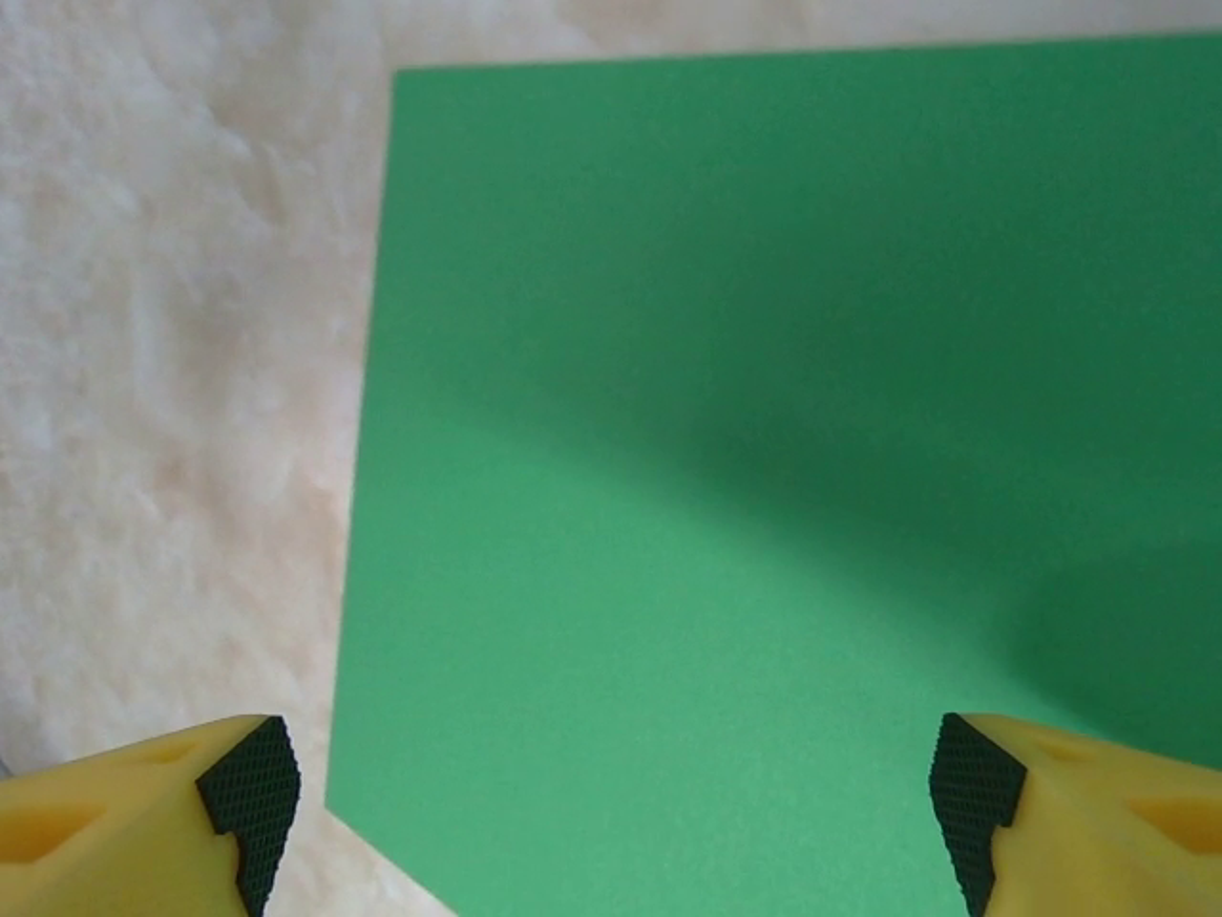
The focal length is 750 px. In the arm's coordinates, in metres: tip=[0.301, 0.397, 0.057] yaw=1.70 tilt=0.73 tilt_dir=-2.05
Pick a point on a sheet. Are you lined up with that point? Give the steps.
Sheet: pixel (764, 478)
Spot straight below the gripper: (764, 659)
Error right in the picture ≈ 0.000 m
Error up in the picture ≈ 0.030 m
Picture right, in the arm's axes = (cos(yaw), sin(yaw)) = (cos(1.70), sin(1.70)) = (-0.129, 0.992)
Picture up, in the arm's axes = (-sin(yaw), cos(yaw)) = (-0.992, -0.129)
Move = error right × picture right + error up × picture up = 0.000 × (-0.129, 0.992) + 0.030 × (-0.992, -0.129) = (-0.030, -0.004) m
Goal = tip + move = (0.301, 0.397) + (-0.030, -0.004) = (0.271, 0.393) m
Distance to move = √((-0.030)² + (-0.004)²) = 0.030 m
Lined up (within 0.02 m)? 0.030 ≥ 0.02, so no
